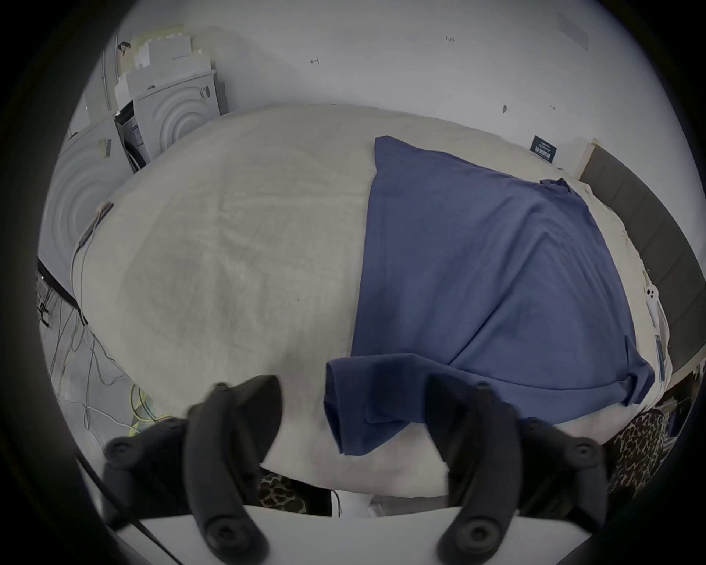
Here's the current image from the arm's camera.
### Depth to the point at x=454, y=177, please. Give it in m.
~0.297 m

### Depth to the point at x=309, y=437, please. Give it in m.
~0.107 m

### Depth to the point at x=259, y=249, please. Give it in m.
~0.189 m

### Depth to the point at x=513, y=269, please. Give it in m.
~0.188 m

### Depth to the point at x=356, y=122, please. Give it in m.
~0.469 m

